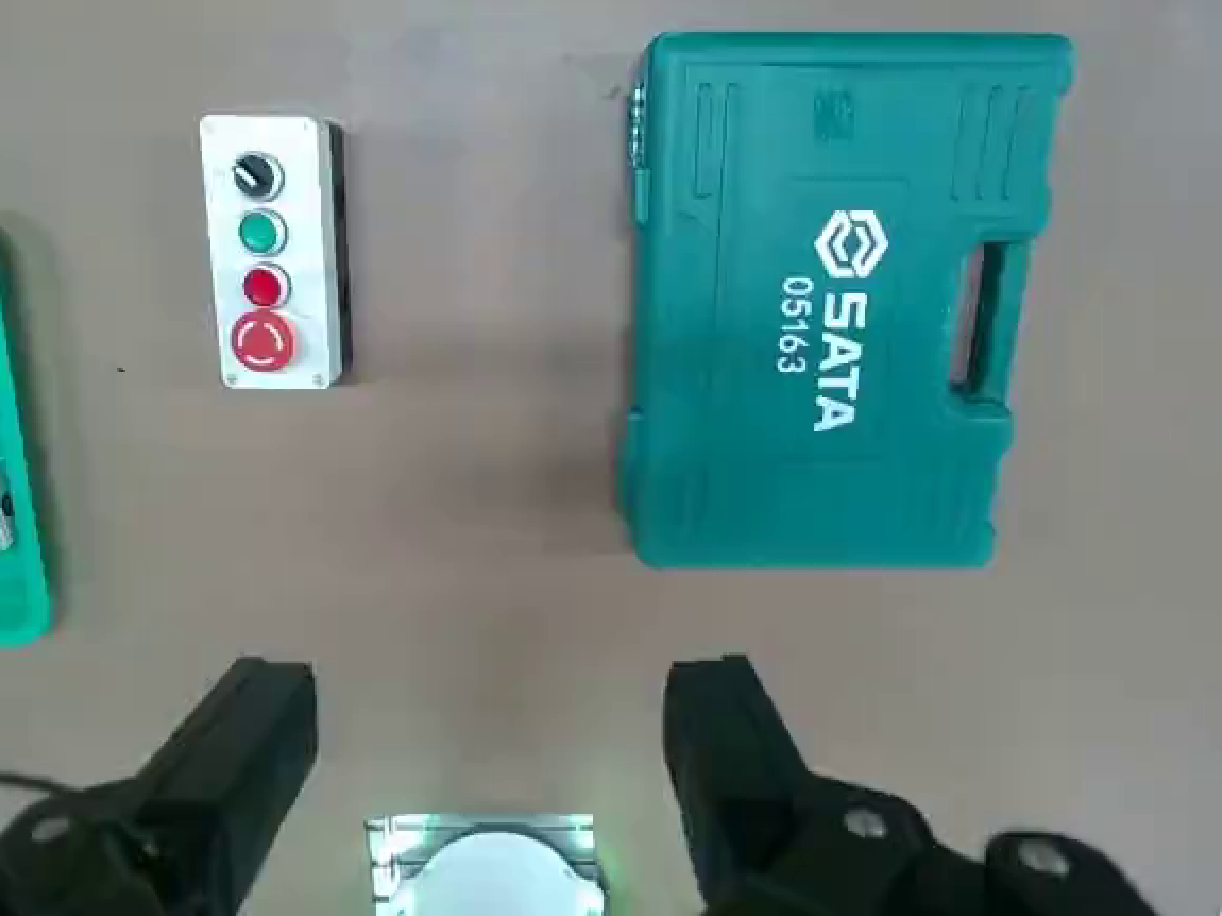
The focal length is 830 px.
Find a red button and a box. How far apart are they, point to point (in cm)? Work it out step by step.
Red button: pixel (262, 341), depth ≈ 50.8 cm
Box: pixel (275, 253), depth ≈ 50.7 cm
Gap in the image plane ≈ 5.4 cm
Depth gap = 50.8 − 50.7 = 0.1 cm
Total distance = √(gap in the image plane² + depth gap²) = √(5.4² + 0.1²) = 5.4 cm
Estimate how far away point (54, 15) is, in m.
0.535
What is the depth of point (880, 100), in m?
0.479
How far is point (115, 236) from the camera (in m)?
0.576
